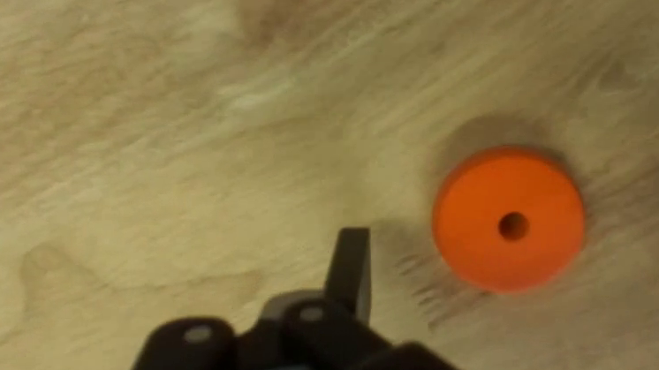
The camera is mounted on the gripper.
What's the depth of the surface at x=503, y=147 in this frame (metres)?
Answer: roughly 0.156 m
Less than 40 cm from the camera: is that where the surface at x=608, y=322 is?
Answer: yep
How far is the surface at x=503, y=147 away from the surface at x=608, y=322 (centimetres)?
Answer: roughly 5.7 cm
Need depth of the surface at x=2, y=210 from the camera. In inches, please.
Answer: roughly 7.2 in
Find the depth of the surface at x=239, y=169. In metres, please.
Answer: roughly 0.169 m
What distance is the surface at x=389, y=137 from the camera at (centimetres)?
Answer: roughly 16.1 cm
